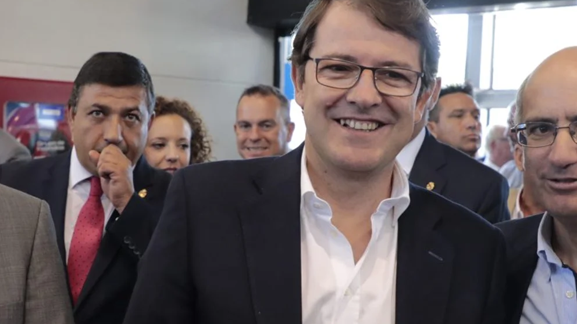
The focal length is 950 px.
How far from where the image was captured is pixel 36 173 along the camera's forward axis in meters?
2.98

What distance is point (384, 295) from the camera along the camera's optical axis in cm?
182

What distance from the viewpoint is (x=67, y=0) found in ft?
25.5

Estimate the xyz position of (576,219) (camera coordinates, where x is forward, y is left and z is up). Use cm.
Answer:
(208, -61, -12)

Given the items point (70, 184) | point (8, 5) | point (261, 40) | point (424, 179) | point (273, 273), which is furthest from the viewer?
point (261, 40)

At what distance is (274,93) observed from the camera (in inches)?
206

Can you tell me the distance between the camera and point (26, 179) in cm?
297

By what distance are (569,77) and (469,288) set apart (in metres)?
0.55

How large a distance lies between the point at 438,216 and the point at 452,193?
150 centimetres

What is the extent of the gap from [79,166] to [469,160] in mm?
1431

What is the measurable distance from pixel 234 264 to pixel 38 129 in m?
6.08

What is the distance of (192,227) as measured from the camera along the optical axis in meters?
1.81

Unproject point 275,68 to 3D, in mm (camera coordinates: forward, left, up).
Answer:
(9324, 126, 908)

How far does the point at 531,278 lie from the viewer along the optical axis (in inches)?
83.9

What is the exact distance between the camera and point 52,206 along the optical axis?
284cm

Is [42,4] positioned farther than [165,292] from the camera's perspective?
Yes

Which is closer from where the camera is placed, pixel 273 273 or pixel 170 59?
pixel 273 273

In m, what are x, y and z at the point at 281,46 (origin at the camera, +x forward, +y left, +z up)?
(9.37, 0.08, 1.13)

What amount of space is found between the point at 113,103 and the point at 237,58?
6099 mm

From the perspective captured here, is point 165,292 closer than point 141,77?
Yes

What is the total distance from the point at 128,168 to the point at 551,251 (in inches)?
48.5

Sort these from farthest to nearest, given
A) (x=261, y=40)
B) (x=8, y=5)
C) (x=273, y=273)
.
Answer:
(x=261, y=40)
(x=8, y=5)
(x=273, y=273)

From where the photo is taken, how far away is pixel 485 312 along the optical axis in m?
1.92
